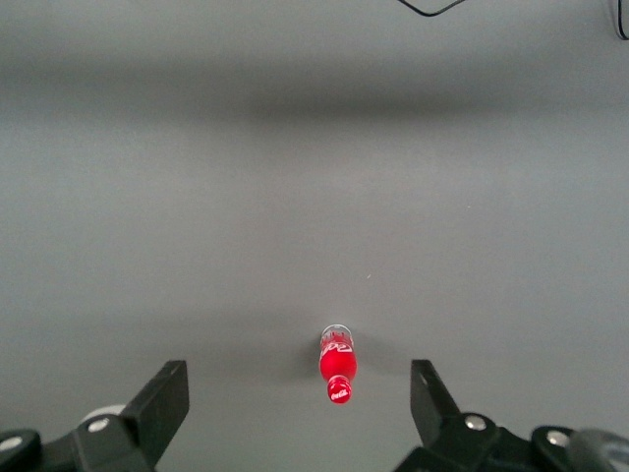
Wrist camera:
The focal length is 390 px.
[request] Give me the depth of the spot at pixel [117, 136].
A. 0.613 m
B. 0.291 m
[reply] A.
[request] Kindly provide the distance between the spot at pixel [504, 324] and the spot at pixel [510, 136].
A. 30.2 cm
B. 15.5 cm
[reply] A.
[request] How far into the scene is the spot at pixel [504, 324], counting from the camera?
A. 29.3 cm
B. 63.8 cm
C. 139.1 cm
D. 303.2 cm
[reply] B.
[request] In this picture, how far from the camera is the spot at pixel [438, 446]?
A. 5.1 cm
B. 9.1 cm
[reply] B.
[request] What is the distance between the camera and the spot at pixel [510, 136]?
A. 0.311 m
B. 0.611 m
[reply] B.
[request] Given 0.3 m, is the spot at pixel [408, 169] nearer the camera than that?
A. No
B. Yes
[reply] A.
